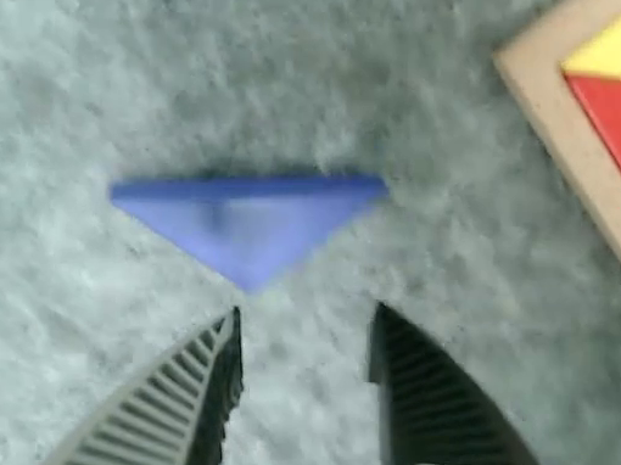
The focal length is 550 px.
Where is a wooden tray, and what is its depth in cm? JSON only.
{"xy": [591, 167], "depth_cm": 14.6}
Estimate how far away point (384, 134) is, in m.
0.15
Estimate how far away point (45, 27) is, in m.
0.14
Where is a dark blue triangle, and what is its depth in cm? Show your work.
Position in the image: (249, 223)
Opposite edges: (248, 177), (250, 290)
Size in pixels = √((250 − 248)² + (290 − 177)²) = 113 px
True size ≈ 3.2 cm
Depth = focal length × true size ÷ size in pixels = 550 × 3.2 ÷ 113 = 15.6 cm
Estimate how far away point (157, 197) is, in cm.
14.6
